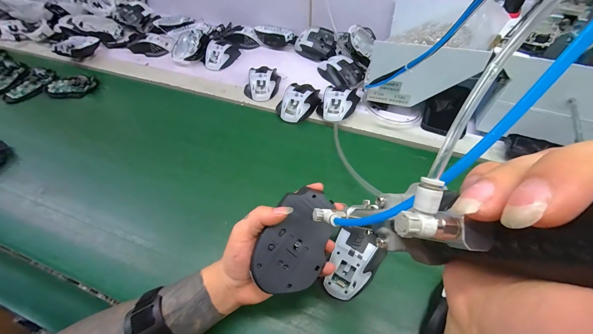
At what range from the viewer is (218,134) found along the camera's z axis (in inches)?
20.80

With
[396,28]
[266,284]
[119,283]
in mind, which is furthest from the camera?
[396,28]

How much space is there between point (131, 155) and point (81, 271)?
223 mm

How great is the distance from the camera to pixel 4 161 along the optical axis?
482 millimetres

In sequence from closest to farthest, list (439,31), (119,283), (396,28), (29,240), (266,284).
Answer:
(266,284)
(119,283)
(29,240)
(439,31)
(396,28)

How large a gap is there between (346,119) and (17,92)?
0.76m

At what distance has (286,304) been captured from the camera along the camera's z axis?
0.34 metres

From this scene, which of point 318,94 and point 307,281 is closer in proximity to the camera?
point 307,281

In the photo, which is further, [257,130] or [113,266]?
[257,130]

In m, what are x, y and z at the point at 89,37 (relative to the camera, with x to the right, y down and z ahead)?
(-0.576, -0.359, 0.722)

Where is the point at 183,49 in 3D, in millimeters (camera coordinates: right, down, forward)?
(-299, -311, 688)

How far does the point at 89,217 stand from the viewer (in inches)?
16.83

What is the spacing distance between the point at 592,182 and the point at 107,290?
1.555 ft

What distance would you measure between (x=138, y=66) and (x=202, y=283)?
64.9 cm

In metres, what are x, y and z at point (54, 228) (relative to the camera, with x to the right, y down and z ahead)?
(-0.383, 0.098, 0.411)

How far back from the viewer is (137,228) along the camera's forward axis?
16.18 inches

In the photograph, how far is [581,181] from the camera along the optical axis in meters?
0.07

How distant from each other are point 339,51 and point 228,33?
31.6cm

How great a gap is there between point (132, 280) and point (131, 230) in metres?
0.08

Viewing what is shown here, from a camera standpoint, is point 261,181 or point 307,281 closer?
point 307,281

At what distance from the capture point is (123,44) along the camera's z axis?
2.494 ft

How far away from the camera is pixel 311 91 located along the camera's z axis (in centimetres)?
54.2

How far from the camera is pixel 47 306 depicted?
13.67 inches
